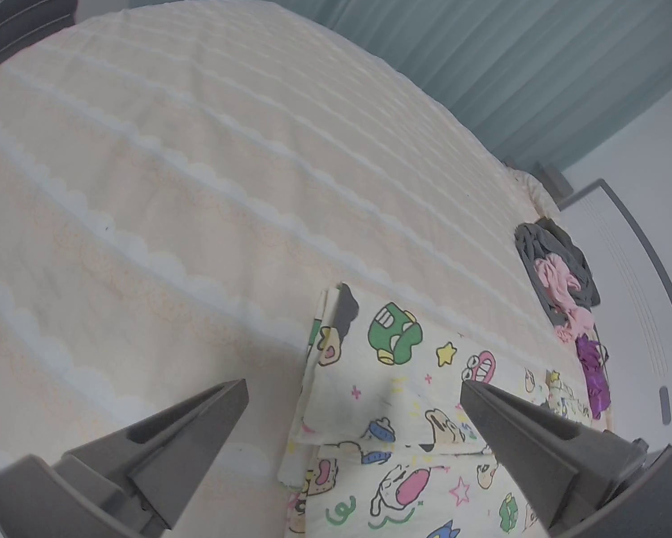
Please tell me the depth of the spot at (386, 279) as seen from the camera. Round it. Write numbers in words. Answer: Twenty centimetres
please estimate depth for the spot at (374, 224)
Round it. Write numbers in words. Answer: Twenty-three centimetres
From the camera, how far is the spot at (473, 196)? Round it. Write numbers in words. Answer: Forty-three centimetres
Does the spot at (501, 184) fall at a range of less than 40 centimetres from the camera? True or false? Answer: False
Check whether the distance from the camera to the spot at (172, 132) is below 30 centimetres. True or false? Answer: True
